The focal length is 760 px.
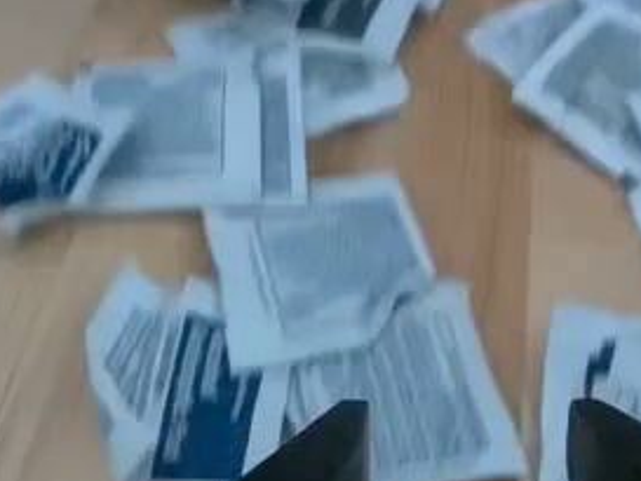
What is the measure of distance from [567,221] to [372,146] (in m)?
0.055

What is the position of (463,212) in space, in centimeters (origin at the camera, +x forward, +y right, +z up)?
(19.4, 3.7, 0.7)

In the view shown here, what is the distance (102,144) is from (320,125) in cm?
5.5

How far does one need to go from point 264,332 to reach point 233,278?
16mm

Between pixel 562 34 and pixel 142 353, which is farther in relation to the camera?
pixel 562 34

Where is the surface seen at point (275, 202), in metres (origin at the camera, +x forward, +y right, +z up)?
(0.190, -0.010, 0.009)

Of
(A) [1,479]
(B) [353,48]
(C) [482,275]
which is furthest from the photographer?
(B) [353,48]

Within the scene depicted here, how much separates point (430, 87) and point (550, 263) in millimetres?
66

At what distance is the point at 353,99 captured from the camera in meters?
0.213

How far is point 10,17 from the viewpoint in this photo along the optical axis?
226 mm

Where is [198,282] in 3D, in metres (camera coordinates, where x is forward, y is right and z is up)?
(0.174, -0.027, -0.010)

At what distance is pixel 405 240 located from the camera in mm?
185

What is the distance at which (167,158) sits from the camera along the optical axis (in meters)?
0.194

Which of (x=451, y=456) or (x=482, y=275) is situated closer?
(x=451, y=456)

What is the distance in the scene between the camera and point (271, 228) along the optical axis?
185 mm

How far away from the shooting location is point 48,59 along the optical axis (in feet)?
0.713

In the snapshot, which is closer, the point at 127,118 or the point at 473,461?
the point at 473,461

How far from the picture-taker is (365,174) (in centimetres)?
20.0

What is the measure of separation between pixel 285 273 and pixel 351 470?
0.097 metres

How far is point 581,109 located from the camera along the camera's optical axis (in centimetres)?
21.0

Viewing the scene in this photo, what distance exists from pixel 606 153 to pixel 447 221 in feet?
0.168

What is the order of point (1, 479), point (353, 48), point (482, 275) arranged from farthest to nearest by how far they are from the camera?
point (353, 48)
point (482, 275)
point (1, 479)

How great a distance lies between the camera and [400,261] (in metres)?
0.180
